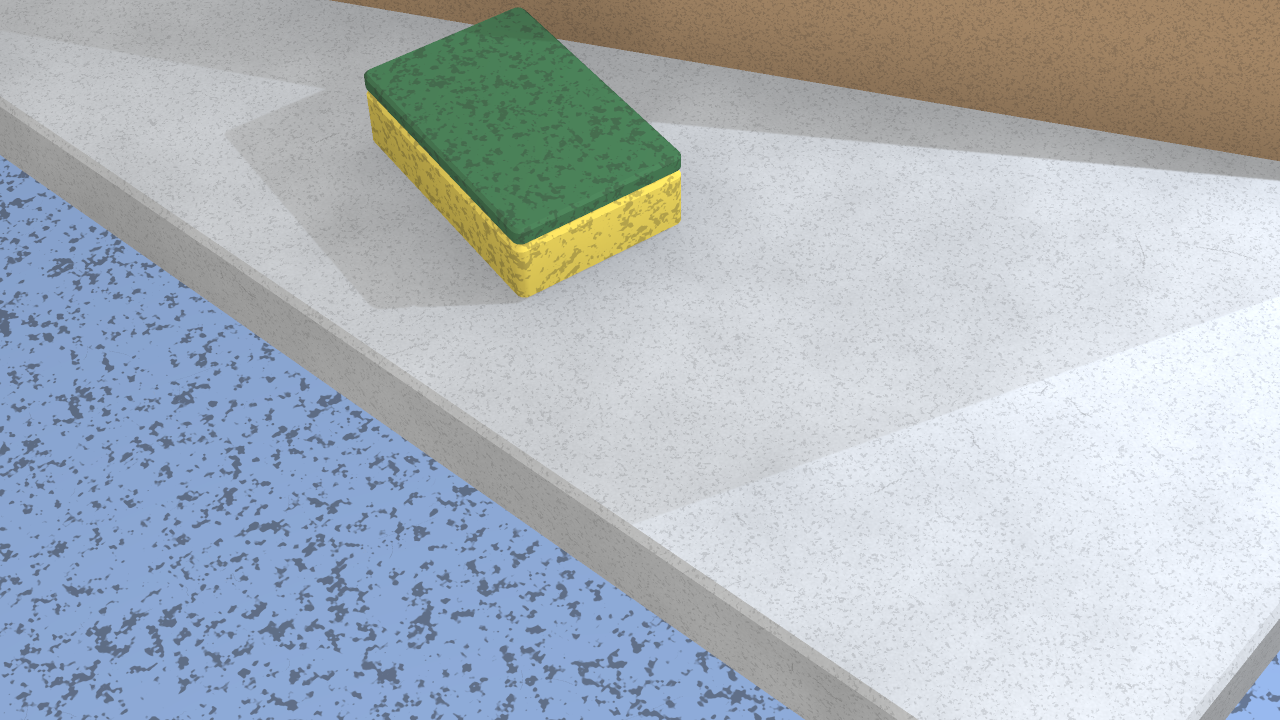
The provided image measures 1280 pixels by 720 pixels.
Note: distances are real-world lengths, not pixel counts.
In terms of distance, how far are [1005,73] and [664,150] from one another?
0.373ft

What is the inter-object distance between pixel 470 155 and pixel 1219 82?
0.218 metres

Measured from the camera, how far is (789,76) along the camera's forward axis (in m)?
0.625

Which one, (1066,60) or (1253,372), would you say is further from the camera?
(1066,60)

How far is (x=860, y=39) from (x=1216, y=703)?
23.4 cm

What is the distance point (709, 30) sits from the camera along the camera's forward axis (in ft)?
2.038

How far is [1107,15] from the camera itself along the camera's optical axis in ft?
1.891

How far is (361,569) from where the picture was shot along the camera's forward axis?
1411 mm

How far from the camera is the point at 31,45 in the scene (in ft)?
2.109

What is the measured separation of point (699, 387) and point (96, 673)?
92.6cm

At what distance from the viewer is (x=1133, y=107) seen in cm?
59.7

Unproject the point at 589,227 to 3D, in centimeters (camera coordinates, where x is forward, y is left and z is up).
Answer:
(55.5, 1.4, 3.7)

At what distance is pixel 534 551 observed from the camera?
1.420 metres

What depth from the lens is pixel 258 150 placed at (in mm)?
606

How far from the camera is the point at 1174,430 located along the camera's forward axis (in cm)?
52.4

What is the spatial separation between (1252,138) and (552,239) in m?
0.212

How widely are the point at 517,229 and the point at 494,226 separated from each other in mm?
14

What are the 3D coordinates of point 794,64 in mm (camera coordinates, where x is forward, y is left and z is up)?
(621, -48, 92)

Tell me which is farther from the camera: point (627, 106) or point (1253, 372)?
point (627, 106)

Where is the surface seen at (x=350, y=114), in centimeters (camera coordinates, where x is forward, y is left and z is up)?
(61.7, 8.9, 7.6)
